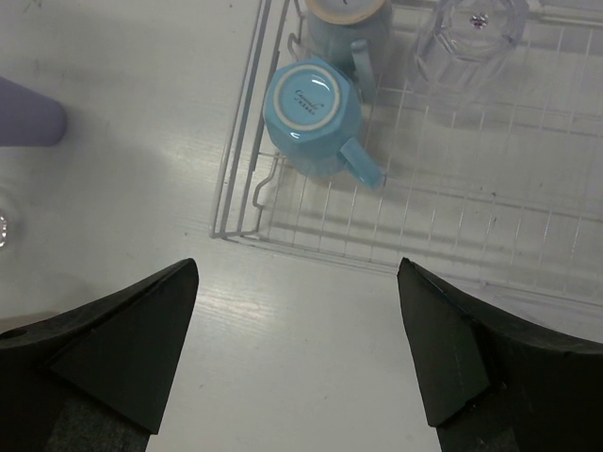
> How far is the lavender tumbler at x=28, y=113 from me, looking through this camera?
Around 418mm.
> How far is the white dish rack at x=452, y=188 from me, looking through this camera?
Around 398mm.
> How far is the point at x=218, y=22 from me, looking through this camera?
Around 428mm.
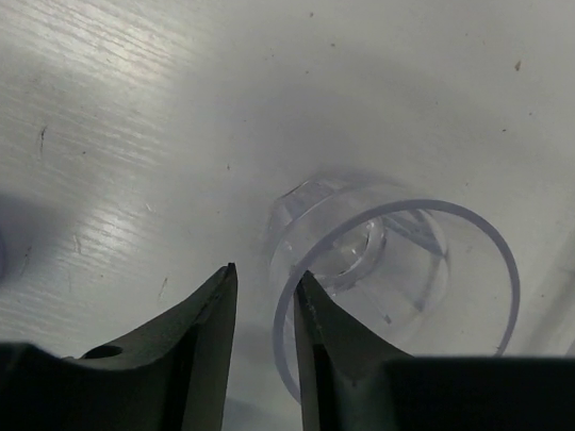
> How far is the point at x=244, y=23 from me, looking through this camera?
Around 183mm.
> How far is the point at x=164, y=118 from me, looking through this camera?
Around 187mm.
> How far is the point at x=328, y=272 from me, looking through this camera?
Around 224mm.
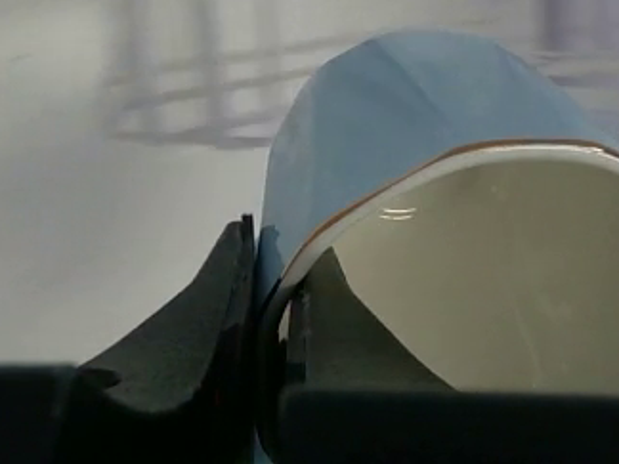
> How far is the mug at x=507, y=243 from me, looking through this camera?
Around 186mm.
> How far is the point at x=507, y=352 from me, looking through this camera?
Around 177mm.
> How far is the point at x=42, y=415 from me, looking through this camera?
Around 34mm.
